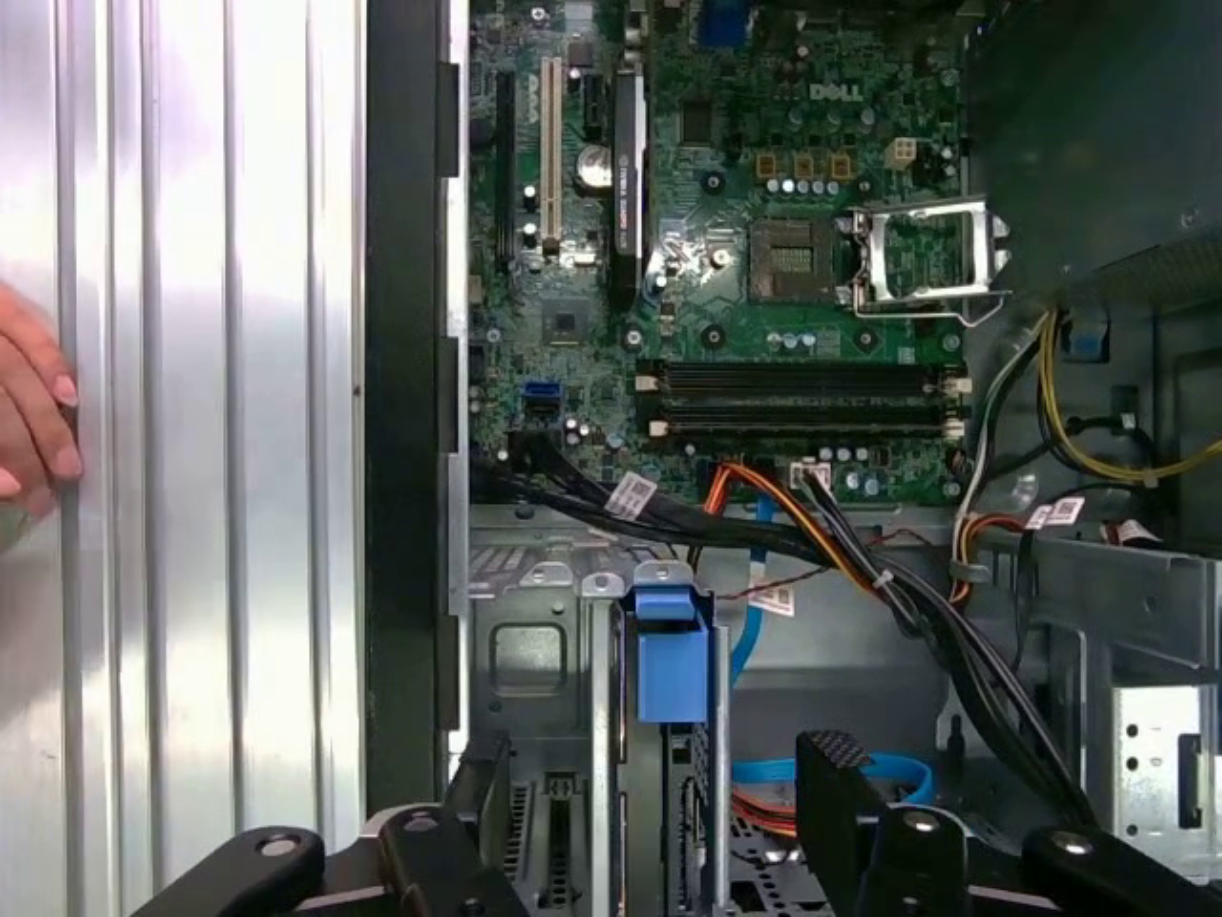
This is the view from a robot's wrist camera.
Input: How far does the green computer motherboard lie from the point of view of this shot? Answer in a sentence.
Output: The depth of the green computer motherboard is 0.37 m.
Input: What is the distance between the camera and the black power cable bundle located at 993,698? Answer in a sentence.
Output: Relative to the camera, the black power cable bundle located at 993,698 sits at a depth of 0.27 m.
